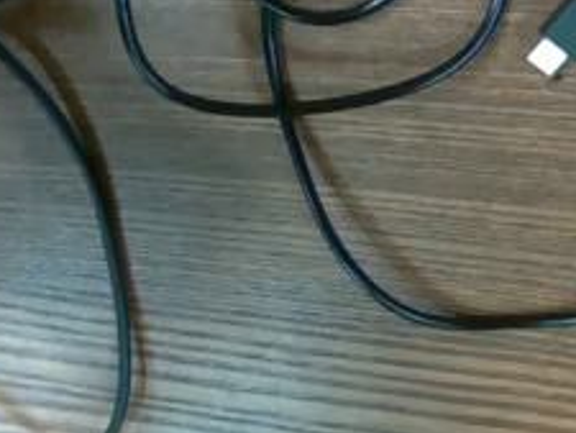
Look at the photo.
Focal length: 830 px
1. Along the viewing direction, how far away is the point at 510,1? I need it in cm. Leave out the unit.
19.7
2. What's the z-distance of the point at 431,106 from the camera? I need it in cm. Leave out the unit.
21.2
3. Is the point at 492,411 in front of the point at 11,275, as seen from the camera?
yes
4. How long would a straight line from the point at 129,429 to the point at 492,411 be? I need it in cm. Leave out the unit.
12.2
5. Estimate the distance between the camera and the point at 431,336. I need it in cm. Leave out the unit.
23.3
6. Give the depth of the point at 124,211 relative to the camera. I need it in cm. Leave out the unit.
25.3
